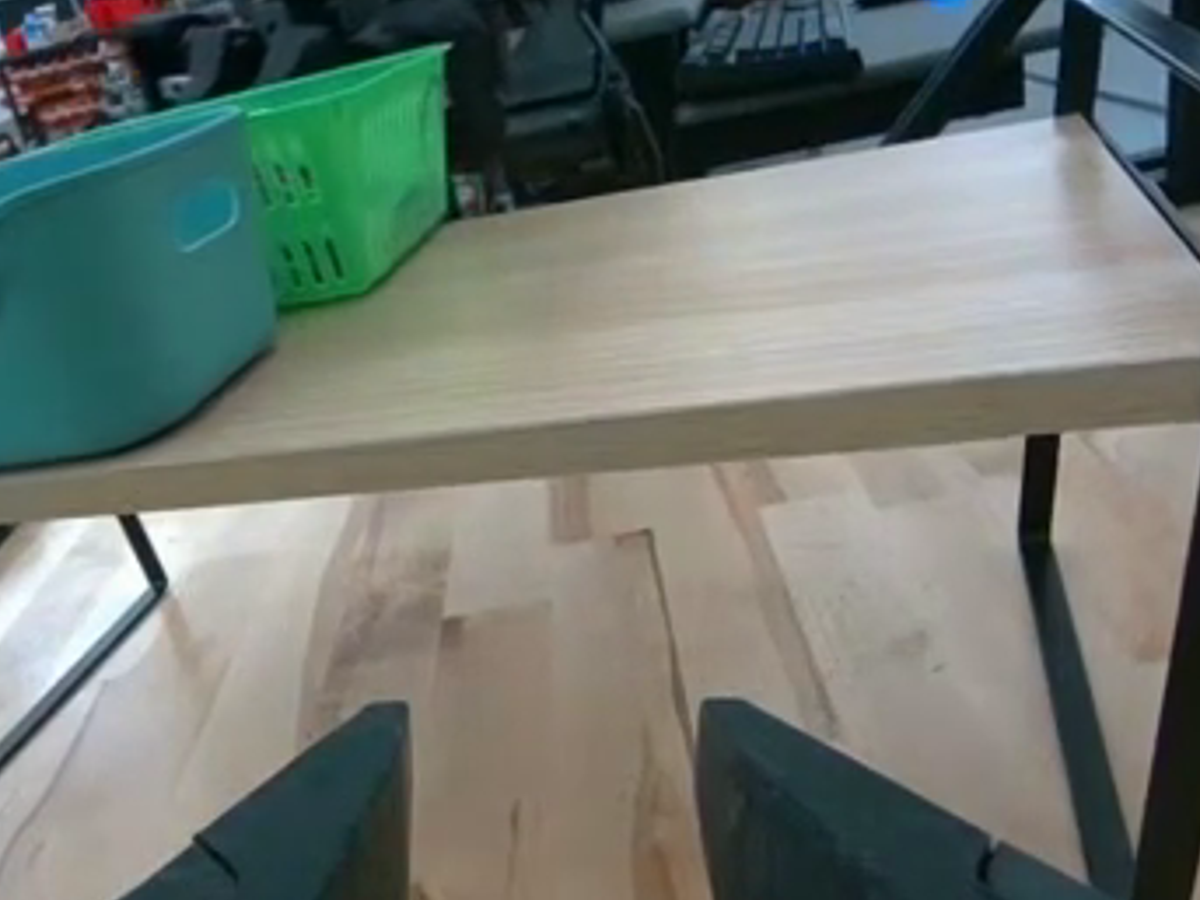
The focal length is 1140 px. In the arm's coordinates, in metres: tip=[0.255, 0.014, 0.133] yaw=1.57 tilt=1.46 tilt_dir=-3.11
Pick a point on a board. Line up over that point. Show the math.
Board: at (729, 306)
Going straight down, the gripper lands: below the picture
Offset right in the picture ~ 0.047 m
Offset up in the picture ~ 0.156 m
Picture right, in the arm's axes = (cos(yaw), sin(yaw)) = (cos(1.57), sin(1.57)) = (0.001, 1.000)
Picture up, in the arm's axes = (-sin(yaw), cos(yaw)) = (-1.000, 0.001)
Move = offset right * picture right + offset up * picture up = 0.047 * (0.001, 1.000) + 0.156 * (-1.000, 0.001) = (-0.156, 0.047) m
Target = tip + move = (0.255, 0.014) + (-0.156, 0.047) = (0.099, 0.061) m
Length of the move = sqrt((-0.156)**2 + 0.047**2) = 0.163 m
Lined up before moving (within 0.02 m)? 0.163 >= 0.02, so no
